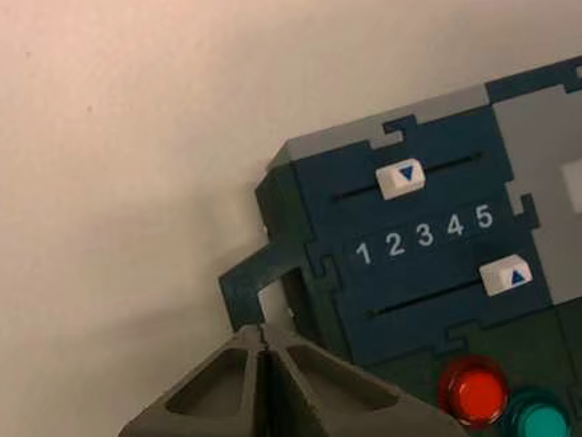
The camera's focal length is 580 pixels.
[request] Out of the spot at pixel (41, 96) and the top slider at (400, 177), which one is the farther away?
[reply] The spot at pixel (41, 96).
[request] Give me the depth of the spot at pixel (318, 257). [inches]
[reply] 10.5 inches.
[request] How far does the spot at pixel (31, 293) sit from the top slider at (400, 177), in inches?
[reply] 8.6 inches.
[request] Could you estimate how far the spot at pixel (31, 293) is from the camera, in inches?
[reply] 12.8 inches.
